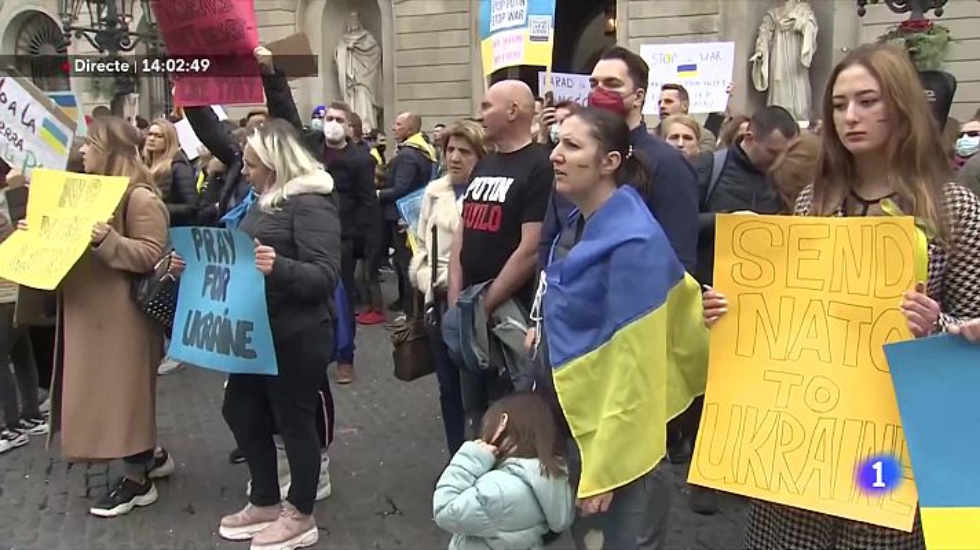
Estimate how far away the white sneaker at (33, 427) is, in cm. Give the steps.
Edge pixels: (14, 428), (49, 424)
Actual span across the view: about 22.5 cm
Apparent span = sqrt((49 - 14)^2 + (428 - 424)^2) = 35 px
Focal length: about 950 px
Distance = focal length * actual span / apparent span = 950 * 22.5 / 35 = 610.7 cm
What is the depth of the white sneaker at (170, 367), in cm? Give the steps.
Edge pixels: (157, 374), (182, 364)
Actual span across the view: about 22.2 cm
Apparent span = sqrt((182 - 157)^2 + (374 - 364)^2) = 27 px
Distance = focal length * actual span / apparent span = 950 * 22.2 / 27 = 781.1 cm
